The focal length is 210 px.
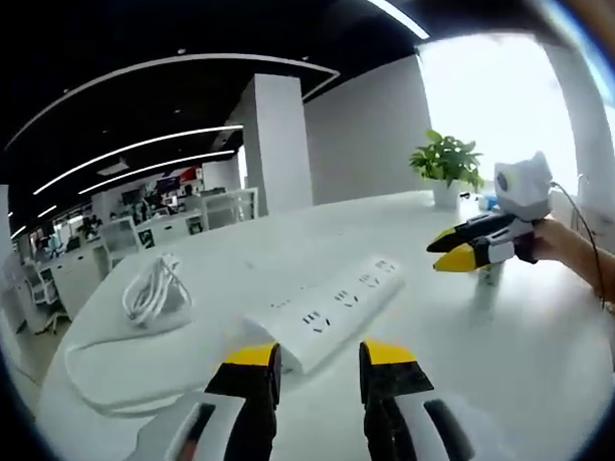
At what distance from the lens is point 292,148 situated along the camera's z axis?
2.853 metres

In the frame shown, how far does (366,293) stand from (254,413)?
17.6 cm

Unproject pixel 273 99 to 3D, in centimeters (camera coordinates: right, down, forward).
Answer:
(-48.2, -184.0, 255.9)

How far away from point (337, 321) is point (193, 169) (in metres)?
5.440

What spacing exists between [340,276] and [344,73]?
347.0cm

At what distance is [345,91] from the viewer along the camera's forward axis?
275.6 cm

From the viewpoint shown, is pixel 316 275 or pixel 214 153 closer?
pixel 316 275

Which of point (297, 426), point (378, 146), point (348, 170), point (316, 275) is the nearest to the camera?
point (297, 426)

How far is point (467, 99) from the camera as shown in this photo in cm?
139.9

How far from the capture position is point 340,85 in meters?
2.803

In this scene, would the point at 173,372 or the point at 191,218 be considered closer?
the point at 173,372

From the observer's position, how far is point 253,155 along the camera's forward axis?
278.8cm

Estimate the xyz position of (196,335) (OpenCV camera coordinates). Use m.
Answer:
(-0.124, 0.114, 0.191)

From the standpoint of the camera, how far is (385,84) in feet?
7.158

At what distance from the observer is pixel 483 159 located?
1.478 meters

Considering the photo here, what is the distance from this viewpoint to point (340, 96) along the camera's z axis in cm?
287.2

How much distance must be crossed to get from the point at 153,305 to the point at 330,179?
3.507 m

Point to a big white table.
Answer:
(527, 346)
